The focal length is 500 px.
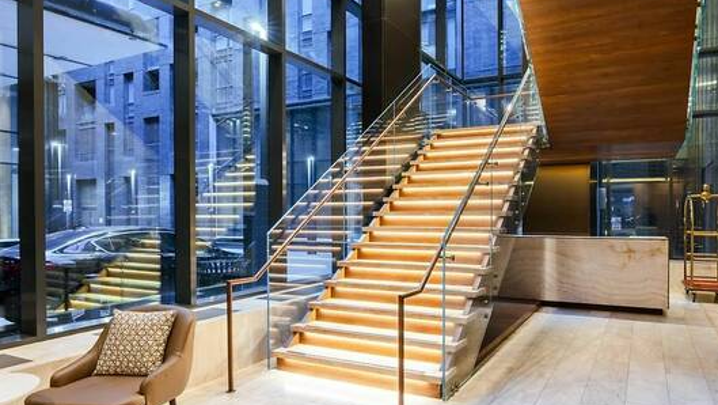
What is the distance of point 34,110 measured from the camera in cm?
424

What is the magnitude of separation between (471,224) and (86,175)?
12.9 feet

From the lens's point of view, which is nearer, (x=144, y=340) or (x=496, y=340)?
(x=144, y=340)

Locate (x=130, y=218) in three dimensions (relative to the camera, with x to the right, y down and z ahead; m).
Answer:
(-2.18, 0.15, 5.13)

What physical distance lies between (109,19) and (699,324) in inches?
311

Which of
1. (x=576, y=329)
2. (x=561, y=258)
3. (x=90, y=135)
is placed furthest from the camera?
(x=561, y=258)

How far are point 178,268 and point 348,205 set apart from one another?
84.6 inches

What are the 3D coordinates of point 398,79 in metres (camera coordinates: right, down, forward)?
(0.72, -2.18, 8.89)

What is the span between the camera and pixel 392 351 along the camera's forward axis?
4727 mm

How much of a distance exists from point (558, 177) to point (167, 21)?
8.01 meters

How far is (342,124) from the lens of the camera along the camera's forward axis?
26.4ft

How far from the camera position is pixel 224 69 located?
622 centimetres

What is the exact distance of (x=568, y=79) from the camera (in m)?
6.34

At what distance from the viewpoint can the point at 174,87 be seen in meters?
5.57

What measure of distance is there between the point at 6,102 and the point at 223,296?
2.84 meters

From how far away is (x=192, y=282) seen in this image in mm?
5507

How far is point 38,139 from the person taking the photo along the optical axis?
4.26 metres

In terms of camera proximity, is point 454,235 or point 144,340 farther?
point 454,235

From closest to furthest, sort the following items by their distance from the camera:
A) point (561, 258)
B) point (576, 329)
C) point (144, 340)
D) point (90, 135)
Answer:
1. point (144, 340)
2. point (90, 135)
3. point (576, 329)
4. point (561, 258)

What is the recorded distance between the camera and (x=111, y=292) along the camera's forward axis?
505 centimetres

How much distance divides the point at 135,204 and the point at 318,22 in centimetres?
420

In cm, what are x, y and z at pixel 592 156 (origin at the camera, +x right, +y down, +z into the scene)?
(458, -89, 941)

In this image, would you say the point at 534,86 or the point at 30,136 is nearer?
the point at 30,136
